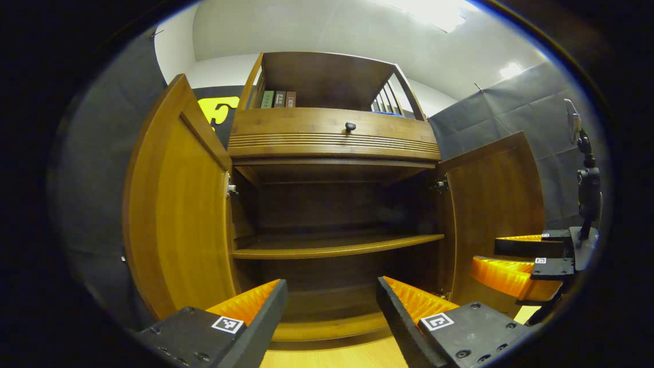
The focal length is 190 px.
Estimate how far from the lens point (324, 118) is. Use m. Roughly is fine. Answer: 0.43 metres.
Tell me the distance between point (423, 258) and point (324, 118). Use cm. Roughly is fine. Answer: 57 centimetres.
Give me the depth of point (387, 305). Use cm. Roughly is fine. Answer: 10 centimetres.
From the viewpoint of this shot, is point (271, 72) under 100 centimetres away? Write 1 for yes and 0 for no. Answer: 1
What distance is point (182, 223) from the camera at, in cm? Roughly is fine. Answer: 15 centimetres.
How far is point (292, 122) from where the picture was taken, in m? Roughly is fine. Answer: 0.41 metres.
